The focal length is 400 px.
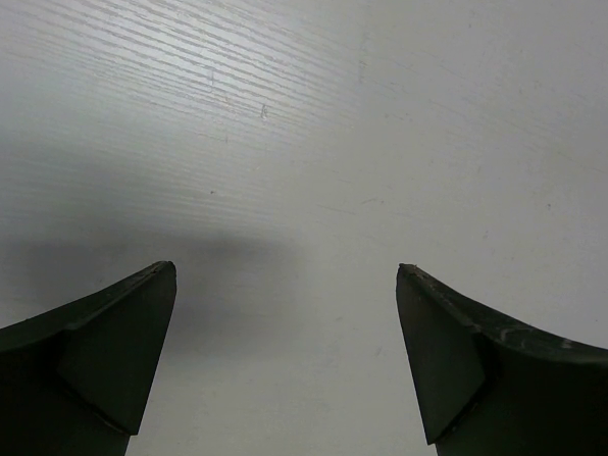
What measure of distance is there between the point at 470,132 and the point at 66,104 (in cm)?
24.4

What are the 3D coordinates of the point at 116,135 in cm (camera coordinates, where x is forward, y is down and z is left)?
(19.0, -4.5, 9.0)

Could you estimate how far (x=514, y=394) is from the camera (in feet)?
0.221

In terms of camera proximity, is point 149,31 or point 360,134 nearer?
point 149,31

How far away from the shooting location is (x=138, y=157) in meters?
0.196

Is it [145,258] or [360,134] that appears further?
[360,134]

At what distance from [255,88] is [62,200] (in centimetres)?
11.1

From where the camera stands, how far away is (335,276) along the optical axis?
263 millimetres

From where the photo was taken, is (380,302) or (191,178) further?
(380,302)

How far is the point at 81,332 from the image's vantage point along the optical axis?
87 millimetres

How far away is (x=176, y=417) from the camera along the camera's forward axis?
0.800ft

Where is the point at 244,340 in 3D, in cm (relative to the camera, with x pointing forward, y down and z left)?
(24.8, 7.0, 3.7)

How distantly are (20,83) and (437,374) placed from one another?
0.199 m

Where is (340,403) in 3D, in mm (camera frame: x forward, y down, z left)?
(294, 129, -27)

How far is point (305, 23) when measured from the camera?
0.697 ft

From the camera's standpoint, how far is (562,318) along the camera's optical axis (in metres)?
0.382

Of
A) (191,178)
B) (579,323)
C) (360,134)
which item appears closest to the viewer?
(191,178)

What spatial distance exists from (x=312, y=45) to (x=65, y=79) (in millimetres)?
123

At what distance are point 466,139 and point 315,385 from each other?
20.1 cm

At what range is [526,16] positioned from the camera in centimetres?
27.0

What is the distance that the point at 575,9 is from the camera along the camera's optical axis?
0.939ft

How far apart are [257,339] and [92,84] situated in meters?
0.168

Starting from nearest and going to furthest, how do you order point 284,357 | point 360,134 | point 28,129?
point 28,129 → point 360,134 → point 284,357
